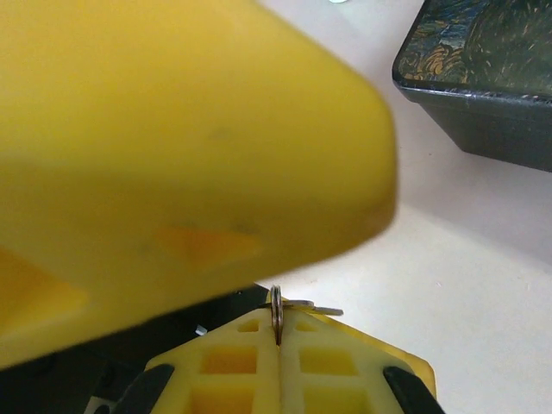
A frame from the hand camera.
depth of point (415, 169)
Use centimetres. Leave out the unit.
23.7

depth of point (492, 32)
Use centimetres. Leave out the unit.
13.6

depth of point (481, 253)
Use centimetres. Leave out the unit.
19.2

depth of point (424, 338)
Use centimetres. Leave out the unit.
20.2

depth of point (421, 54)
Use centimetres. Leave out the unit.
15.8

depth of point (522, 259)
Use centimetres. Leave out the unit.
17.8

